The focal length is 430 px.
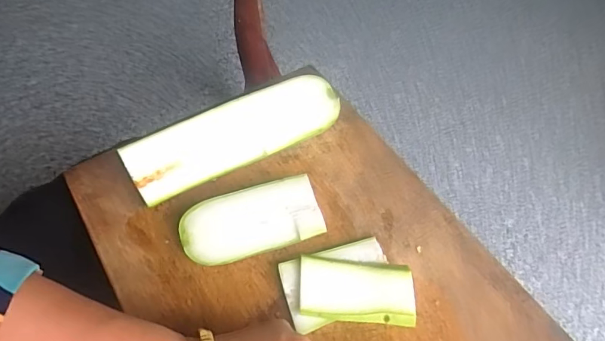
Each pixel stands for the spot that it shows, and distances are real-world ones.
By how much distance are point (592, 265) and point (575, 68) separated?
2.065 feet

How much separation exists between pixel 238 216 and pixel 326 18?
99.6cm

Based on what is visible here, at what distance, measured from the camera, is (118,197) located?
41.3 centimetres

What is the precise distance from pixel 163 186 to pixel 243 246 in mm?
91

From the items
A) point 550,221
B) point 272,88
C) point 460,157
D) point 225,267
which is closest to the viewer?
point 225,267

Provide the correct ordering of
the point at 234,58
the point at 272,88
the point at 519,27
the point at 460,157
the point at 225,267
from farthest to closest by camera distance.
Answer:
1. the point at 519,27
2. the point at 234,58
3. the point at 460,157
4. the point at 272,88
5. the point at 225,267

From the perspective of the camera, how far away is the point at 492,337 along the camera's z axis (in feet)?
1.180

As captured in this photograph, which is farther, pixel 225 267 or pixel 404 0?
pixel 404 0

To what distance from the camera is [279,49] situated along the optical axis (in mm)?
1158

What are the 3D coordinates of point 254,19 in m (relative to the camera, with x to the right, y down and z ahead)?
(-0.065, -0.206, 0.594)

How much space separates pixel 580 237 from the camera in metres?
0.881

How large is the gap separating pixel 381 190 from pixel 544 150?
75.7 centimetres

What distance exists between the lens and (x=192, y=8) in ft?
3.950

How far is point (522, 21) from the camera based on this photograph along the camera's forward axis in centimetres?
131.5

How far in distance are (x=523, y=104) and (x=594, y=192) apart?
26.9 cm

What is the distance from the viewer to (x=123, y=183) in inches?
16.61

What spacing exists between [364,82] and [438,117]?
20.3cm

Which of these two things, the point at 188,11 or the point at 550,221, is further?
the point at 188,11

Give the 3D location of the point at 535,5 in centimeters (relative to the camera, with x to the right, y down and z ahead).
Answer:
(75.5, -53.5, 140.6)

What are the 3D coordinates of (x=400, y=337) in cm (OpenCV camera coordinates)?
(8.0, 13.6, 35.5)

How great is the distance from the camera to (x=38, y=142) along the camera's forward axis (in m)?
0.932

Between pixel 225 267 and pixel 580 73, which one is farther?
pixel 580 73

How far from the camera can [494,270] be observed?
0.391m
